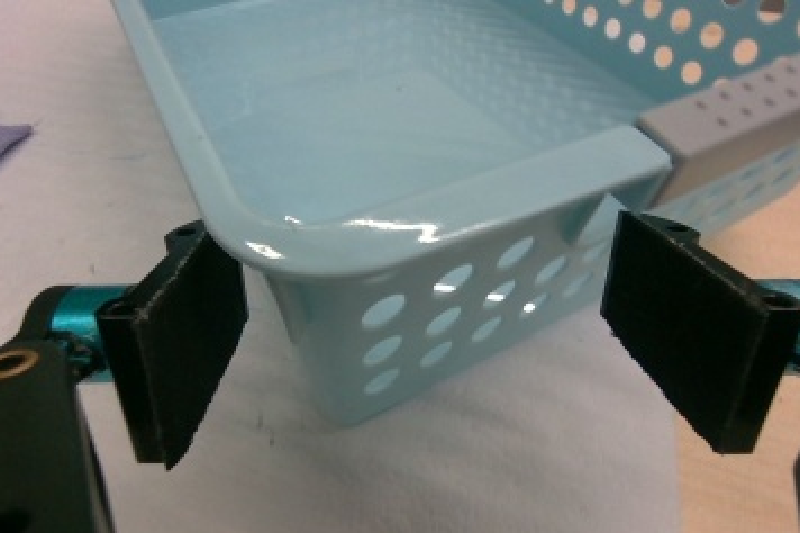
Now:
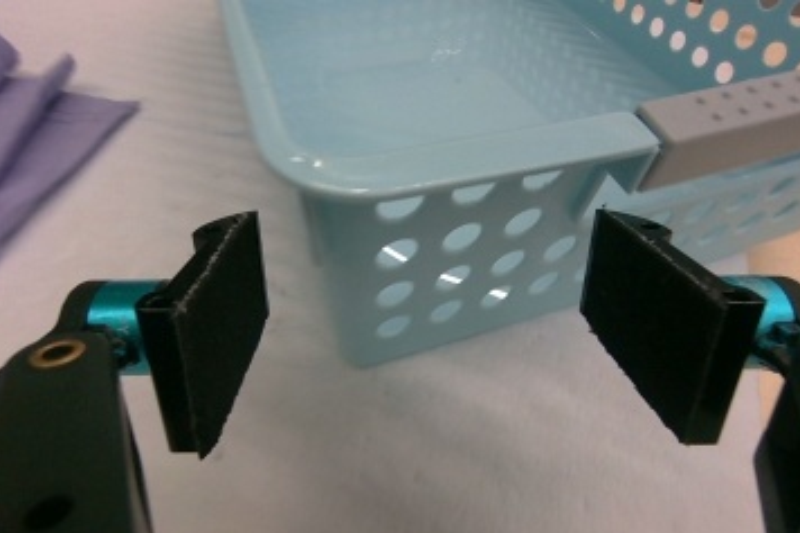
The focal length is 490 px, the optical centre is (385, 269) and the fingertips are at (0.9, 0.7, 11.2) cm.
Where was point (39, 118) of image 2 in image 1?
out of view
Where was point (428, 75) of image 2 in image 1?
[364, 84]
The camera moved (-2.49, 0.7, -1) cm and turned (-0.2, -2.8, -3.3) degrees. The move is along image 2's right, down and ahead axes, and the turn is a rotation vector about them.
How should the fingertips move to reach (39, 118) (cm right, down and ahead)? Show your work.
In image 1: out of view, so can't triangulate
Estimated depth ~ 21.5 cm
Right of the camera ~ -15.4 cm
Down from the camera ~ -6.7 cm
From the fingertips = (right, down, depth) - fingertips = (-15.4, -6.7, 21.5) - (0.9, 0.7, 11.2) = (-16.3, -7.4, 10.3) cm
Between the fingers? no
